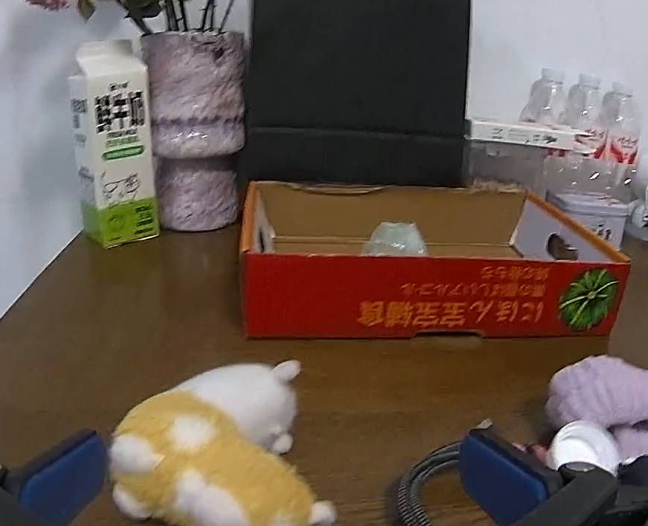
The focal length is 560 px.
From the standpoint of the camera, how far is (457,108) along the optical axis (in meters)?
0.622

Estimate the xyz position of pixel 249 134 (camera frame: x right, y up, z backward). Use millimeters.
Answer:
(-85, 150, -629)

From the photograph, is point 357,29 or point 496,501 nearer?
point 496,501

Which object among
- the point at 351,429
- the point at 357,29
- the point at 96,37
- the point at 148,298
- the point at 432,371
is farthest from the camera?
the point at 96,37

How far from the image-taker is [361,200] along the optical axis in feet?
2.044

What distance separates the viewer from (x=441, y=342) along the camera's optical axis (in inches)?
17.08

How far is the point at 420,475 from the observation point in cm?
26.8

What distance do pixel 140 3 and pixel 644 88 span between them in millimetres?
732

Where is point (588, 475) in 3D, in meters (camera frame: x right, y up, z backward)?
(0.051, -0.039, -0.091)

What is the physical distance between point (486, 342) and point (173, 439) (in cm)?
28.6

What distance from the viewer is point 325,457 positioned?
0.998 ft

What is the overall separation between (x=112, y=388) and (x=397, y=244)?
10.61 inches

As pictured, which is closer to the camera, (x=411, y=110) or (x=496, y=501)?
(x=496, y=501)

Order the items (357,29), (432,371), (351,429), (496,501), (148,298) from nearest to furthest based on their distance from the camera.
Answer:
(496,501) → (351,429) → (432,371) → (148,298) → (357,29)

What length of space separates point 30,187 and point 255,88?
0.387m

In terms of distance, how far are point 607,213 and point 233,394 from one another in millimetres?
585

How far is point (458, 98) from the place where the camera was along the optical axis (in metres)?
0.618

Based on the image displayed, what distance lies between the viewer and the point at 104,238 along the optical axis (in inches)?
23.56

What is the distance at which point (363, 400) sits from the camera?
35.8 cm

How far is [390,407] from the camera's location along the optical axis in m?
0.352

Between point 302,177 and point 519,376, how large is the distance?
1.183 ft

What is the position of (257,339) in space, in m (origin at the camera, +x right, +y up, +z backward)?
(-0.051, -0.059, -0.424)

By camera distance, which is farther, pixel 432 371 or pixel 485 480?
pixel 432 371
